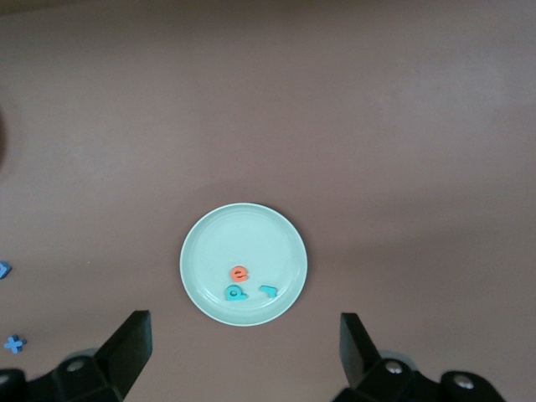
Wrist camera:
**Question:** How wide does the plate measure, in inches?
**Answer:** 7.8 inches

